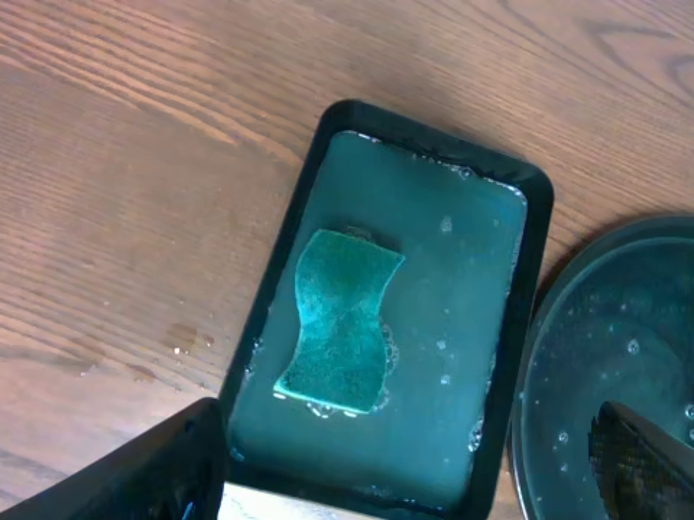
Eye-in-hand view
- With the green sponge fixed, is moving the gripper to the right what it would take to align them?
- No.
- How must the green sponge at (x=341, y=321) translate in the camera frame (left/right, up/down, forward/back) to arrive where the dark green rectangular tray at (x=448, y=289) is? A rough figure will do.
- 3 inches right, 1 inch up, 2 inches forward.
